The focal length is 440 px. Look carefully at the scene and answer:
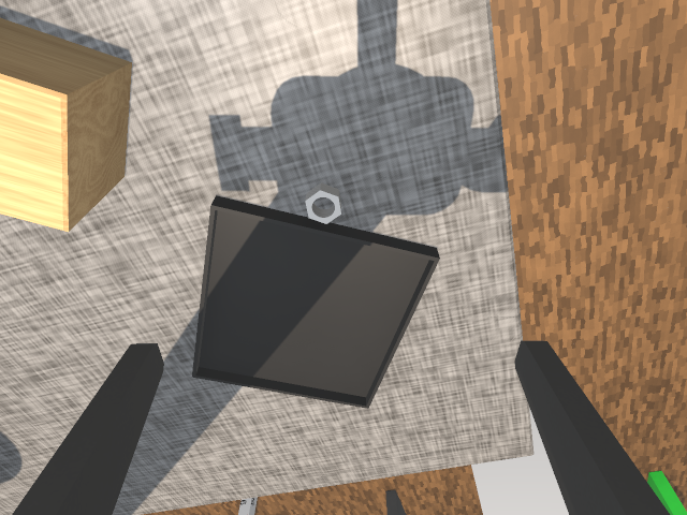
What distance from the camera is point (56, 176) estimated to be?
0.506 ft

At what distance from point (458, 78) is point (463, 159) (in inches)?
1.43

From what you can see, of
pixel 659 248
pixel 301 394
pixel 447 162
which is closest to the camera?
pixel 447 162

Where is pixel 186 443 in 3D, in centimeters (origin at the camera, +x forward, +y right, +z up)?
(33.6, -11.9, -14.1)

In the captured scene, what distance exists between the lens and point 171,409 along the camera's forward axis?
312 mm

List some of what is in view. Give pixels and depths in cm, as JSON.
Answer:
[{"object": "tray", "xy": [304, 303], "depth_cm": 25.2}, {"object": "block", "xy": [59, 126], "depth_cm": 14.4}, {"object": "nut", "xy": [319, 212], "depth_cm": 21.7}]

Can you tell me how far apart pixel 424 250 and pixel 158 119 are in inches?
5.53

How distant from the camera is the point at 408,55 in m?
0.181

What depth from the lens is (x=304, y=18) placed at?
0.174 meters

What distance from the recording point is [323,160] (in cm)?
20.7

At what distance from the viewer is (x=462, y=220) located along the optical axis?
0.736 ft

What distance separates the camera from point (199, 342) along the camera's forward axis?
0.856 ft

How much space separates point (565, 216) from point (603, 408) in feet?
2.482

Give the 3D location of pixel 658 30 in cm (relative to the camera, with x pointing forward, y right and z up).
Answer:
(79.3, 56.5, 40.7)

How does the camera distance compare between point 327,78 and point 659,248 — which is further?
point 659,248

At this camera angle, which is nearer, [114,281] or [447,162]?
[447,162]

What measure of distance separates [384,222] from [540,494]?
1.194 metres

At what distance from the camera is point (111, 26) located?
176mm
